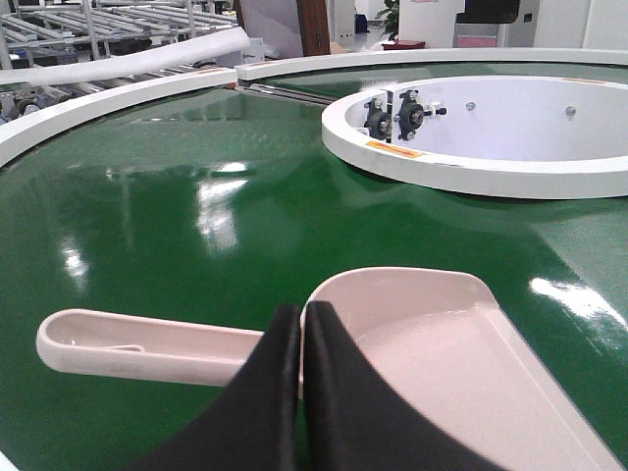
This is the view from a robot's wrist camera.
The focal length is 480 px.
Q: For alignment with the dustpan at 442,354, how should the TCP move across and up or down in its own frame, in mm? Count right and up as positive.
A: (99, -136)
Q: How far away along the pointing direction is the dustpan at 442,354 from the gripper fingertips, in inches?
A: 6.6
